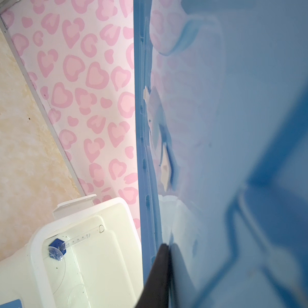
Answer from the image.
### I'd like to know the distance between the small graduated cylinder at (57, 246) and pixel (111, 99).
383 millimetres

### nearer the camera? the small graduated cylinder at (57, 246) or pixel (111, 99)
the small graduated cylinder at (57, 246)

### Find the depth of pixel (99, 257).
449 millimetres

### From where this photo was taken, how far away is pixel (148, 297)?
61 millimetres

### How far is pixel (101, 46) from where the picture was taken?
528 millimetres

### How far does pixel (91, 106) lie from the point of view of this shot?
563 millimetres

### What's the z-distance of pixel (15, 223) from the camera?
393 millimetres

